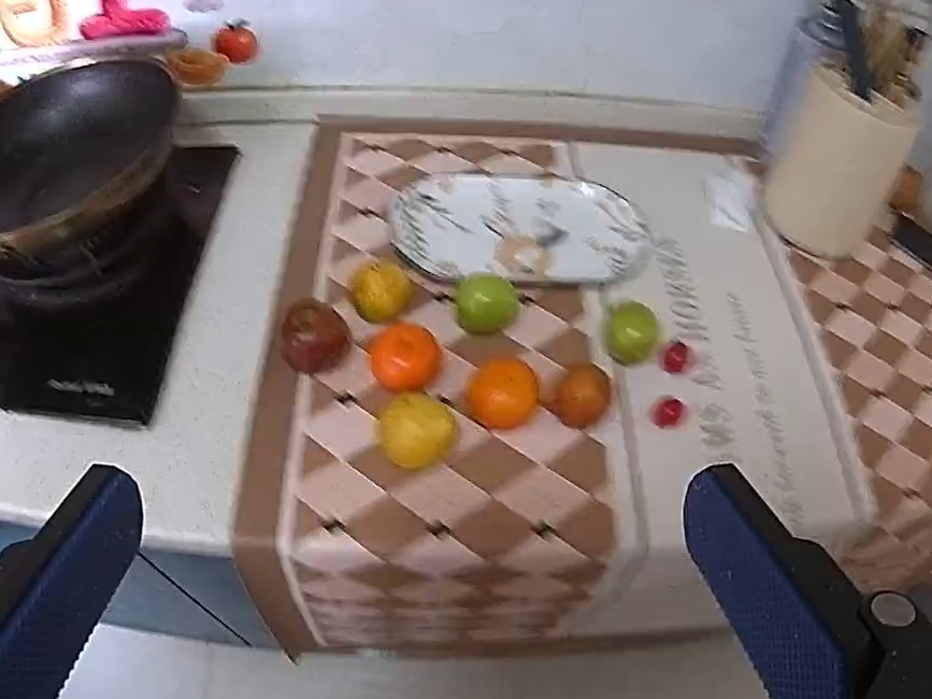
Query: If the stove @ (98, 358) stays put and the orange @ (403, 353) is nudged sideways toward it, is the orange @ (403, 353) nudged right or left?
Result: left
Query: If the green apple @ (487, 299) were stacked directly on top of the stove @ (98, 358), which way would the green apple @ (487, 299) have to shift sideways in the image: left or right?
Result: left
